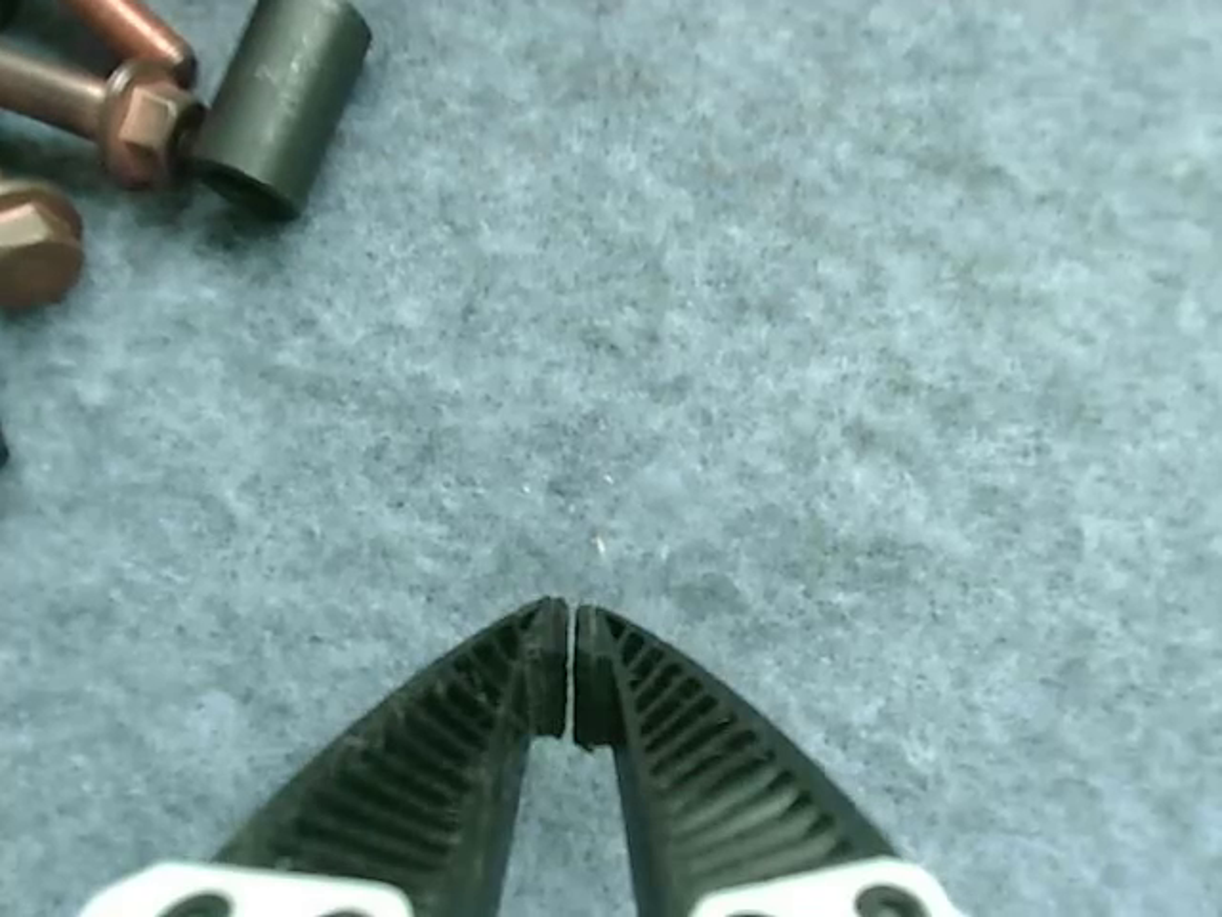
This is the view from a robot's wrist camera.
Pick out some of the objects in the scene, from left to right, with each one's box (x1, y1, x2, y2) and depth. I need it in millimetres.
copper hex bolt: [0, 48, 204, 189]; 129 mm
copper hex bolt: [0, 176, 84, 313]; 129 mm
black metal cylinder: [193, 0, 372, 220]; 133 mm

